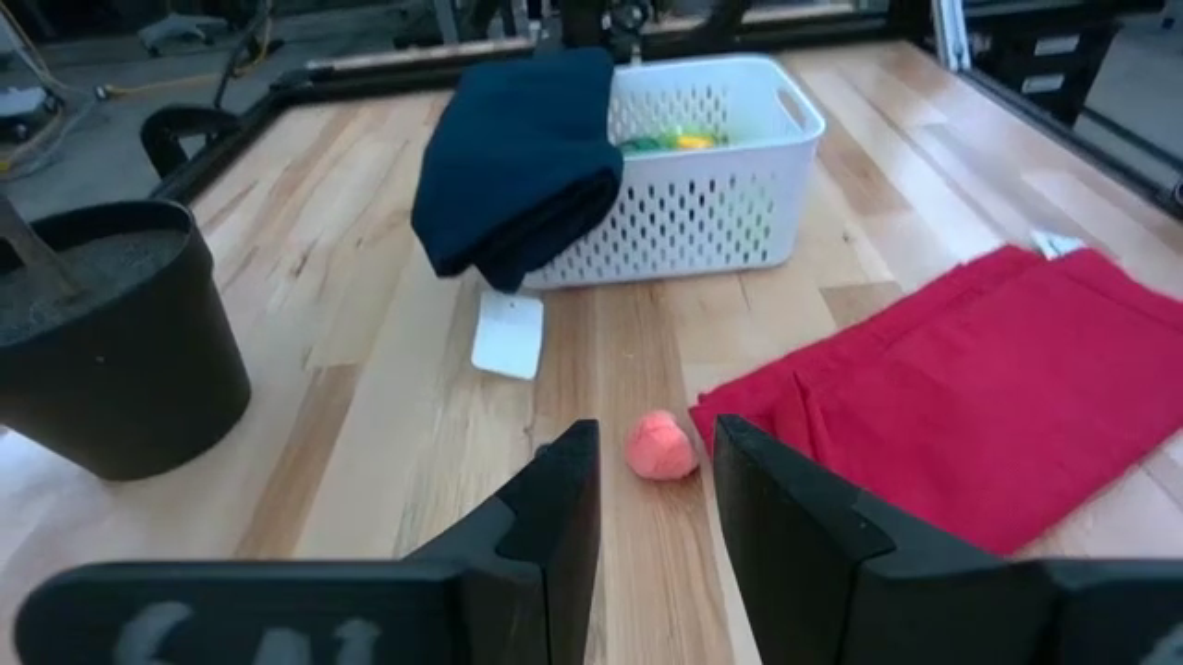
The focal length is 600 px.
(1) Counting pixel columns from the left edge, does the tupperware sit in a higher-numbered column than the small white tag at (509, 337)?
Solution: Yes
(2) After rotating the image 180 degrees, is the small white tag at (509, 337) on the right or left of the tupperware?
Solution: Right
